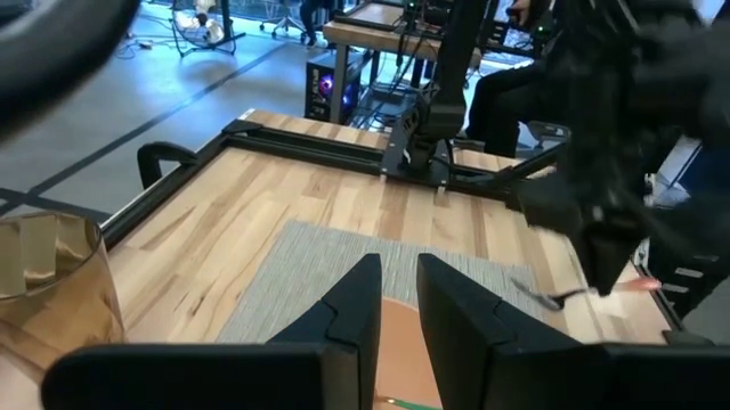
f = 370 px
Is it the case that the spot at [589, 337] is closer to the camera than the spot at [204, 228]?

Yes.

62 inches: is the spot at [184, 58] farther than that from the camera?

Yes.

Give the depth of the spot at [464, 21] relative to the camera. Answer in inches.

20.2 inches.

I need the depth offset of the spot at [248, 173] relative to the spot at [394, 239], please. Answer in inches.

3.7 inches.

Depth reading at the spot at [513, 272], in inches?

20.6 inches.

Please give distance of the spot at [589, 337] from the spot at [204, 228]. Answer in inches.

20.5 inches.

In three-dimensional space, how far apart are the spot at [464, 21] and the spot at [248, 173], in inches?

16.5 inches.

